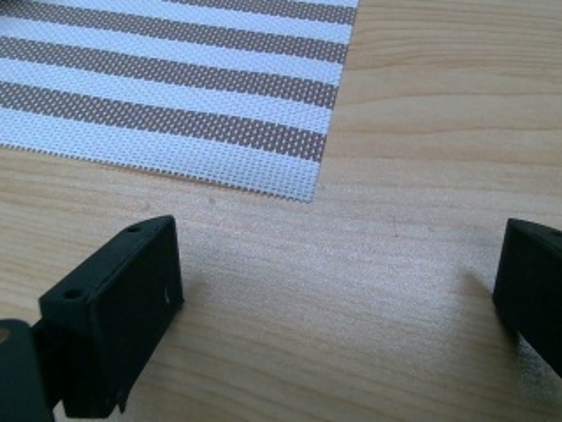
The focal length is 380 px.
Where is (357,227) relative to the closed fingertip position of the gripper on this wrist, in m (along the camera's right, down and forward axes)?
(0.007, -0.002, -0.003)

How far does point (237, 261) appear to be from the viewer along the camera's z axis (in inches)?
4.16

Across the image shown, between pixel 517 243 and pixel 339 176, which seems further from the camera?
pixel 339 176

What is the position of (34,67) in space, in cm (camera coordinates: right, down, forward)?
(-9.1, -5.3, 14.6)

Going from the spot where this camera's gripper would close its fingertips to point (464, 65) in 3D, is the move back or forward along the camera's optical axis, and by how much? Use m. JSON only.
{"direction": "forward", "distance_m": 0.026}

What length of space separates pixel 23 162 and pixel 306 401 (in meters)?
0.11

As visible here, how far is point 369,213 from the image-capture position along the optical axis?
0.11 m

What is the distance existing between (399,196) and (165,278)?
70 mm

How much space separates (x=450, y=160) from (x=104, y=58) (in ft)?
0.43

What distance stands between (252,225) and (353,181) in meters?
0.03

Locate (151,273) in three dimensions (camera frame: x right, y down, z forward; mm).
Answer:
(-25, 12, 75)

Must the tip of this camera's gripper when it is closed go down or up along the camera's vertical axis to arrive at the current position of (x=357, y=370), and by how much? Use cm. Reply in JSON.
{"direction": "down", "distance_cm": 3.2}

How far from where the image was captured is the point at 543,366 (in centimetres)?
8.8

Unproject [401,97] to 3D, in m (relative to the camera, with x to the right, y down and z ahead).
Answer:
(0.042, -0.040, 0.131)

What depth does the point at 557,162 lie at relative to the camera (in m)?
0.12

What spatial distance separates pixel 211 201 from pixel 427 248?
64 mm

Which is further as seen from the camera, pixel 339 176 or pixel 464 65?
pixel 464 65

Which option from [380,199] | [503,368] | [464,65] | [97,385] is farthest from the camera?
[464,65]

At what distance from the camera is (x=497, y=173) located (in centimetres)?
11.5

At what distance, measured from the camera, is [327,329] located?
9.6cm

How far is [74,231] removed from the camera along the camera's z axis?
0.370ft

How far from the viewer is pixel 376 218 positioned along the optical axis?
10.9cm

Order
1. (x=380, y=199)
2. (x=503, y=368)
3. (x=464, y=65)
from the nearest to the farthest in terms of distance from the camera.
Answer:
(x=503, y=368)
(x=380, y=199)
(x=464, y=65)

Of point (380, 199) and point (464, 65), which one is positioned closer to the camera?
point (380, 199)

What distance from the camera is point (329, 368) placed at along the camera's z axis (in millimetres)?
91

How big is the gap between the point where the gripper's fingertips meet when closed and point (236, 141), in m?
0.04

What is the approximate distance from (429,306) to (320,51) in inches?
3.94
